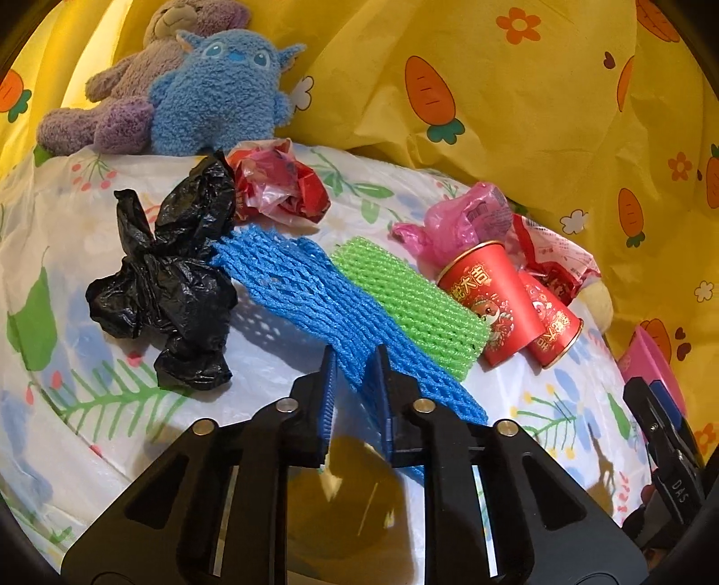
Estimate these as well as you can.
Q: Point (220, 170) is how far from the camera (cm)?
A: 11.4
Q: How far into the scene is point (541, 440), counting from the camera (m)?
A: 0.152
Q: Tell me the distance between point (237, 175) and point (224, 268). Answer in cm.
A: 10.2
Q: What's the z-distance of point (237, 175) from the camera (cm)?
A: 18.1
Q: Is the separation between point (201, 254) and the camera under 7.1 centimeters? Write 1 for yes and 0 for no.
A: 0
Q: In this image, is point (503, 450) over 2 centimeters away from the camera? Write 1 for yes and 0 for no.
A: 1
